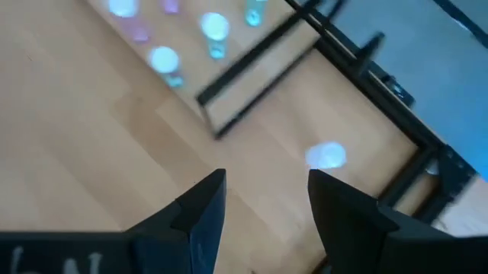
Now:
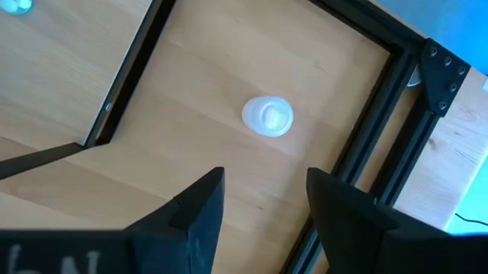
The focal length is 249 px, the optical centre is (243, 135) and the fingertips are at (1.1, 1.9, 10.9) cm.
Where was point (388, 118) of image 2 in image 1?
[409, 191]
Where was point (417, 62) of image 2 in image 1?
[436, 159]
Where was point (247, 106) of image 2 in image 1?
[311, 149]
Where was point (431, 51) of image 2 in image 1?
[449, 154]
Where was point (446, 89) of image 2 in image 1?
[457, 184]
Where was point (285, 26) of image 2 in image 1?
[349, 110]
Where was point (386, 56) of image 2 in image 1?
[415, 148]
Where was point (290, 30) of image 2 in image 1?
[352, 114]
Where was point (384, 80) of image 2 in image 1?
[411, 163]
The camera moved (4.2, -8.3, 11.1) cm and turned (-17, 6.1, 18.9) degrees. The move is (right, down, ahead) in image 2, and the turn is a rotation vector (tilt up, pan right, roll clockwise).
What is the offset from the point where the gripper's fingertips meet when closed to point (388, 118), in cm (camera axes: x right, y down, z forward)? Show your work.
Same point in image 1: (409, 191)
Lens distortion: small
Without the rotation = (409, 191) rotated by (17, -6.1, -18.9) degrees = (371, 67)
Parallax in y = 67 - 118 = -51 px
Pixels from centre = 67 - 135 = -68 px
Depth = (focal length · move down - pixels from centre · move ahead) / parallax = (249 · (-8.3) - (-68) · 11.1) / (-51) = (-2066.7 - (-754.8)) / (-51) = -1311.9 / (-51) = 25.7 cm
Right of the camera = (x - centre x) · depth / focal length = (388 - 243) · 25.7 / 249 = 15.0 cm
Down from the camera = (y - centre y) · depth / focal length = (118 - 135) · 25.7 / 249 = -1.8 cm
Offset = (right, down, depth) - fingertips = (15.0, -1.8, 25.7) - (1.1, 1.9, 10.9) = (13.9, -3.7, 14.8) cm
Between the fingers? no
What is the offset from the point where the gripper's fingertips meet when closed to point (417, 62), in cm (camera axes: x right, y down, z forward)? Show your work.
Same point in image 1: (436, 159)
Lens distortion: small
Without the rotation = (436, 159) rotated by (17, -6.1, -18.9) degrees = (391, 28)
Parallax in y = 28 - 62 = -34 px
Pixels from centre = 28 - 135 = -107 px
Depth = (focal length · move down - pixels from centre · move ahead) / parallax = (249 · (-8.3) - (-107) · 11.1) / (-34) = (-2066.7 - (-1187.7)) / (-34) = -879 / (-34) = 25.9 cm
Right of the camera ≈ 18.4 cm
Down from the camera ≈ -7.6 cm
Offset = (right, down, depth) - fingertips = (18.4, -7.6, 25.9) - (1.1, 1.9, 10.9) = (17.3, -9.5, 15.0) cm
Between the fingers? no
